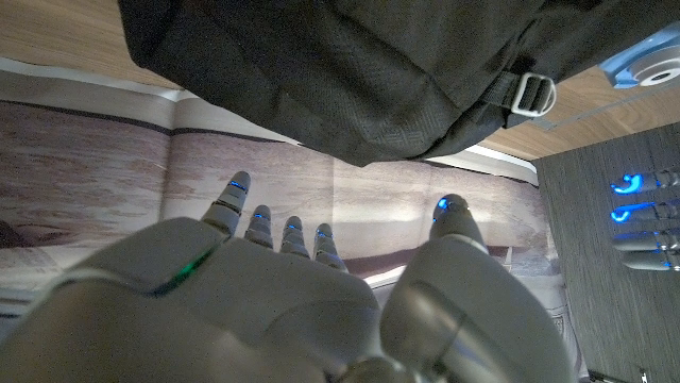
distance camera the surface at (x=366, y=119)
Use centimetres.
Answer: 16.4
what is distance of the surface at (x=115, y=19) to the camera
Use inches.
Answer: 8.8
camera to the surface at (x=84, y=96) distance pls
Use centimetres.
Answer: 27.5
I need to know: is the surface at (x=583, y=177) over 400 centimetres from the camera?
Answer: No
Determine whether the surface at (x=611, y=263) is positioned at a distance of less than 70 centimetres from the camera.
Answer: No
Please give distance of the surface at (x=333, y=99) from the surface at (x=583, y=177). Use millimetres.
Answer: 1977
